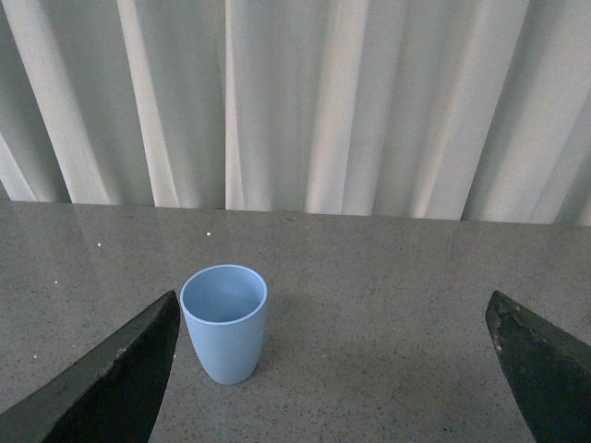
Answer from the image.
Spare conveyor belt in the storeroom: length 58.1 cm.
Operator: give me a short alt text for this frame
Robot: Light blue cup on a grey speckled surface
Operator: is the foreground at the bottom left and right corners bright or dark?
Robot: The shapes in both bottom corners are very dark, almost black.
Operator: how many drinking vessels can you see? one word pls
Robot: One
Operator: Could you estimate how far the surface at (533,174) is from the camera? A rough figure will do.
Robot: Roughly 61 cm.
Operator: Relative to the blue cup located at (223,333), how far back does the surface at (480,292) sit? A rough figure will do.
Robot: I'd say 20 cm.
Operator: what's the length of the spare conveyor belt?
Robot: 58.1 cm
